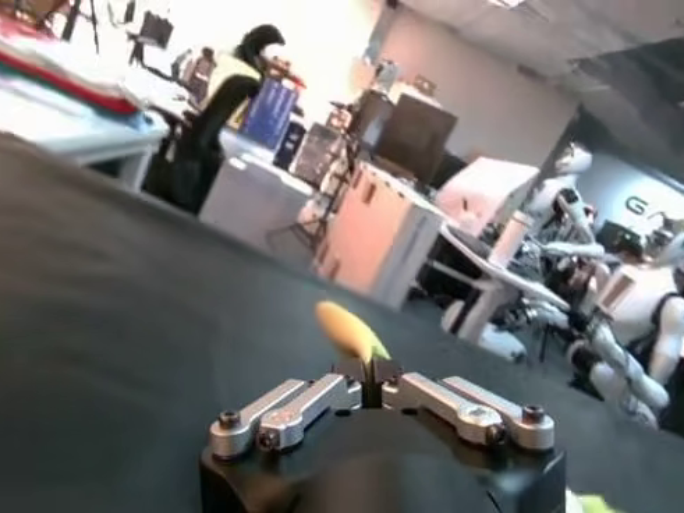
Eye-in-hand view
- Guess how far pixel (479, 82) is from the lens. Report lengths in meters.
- 6.91 m
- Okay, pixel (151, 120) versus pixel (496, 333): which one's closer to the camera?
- pixel (151, 120)
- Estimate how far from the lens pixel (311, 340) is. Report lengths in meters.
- 0.44 m
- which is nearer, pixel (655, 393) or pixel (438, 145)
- pixel (655, 393)
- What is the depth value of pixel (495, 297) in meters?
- 1.58 m
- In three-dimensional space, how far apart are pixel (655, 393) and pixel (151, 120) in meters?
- 1.98 m
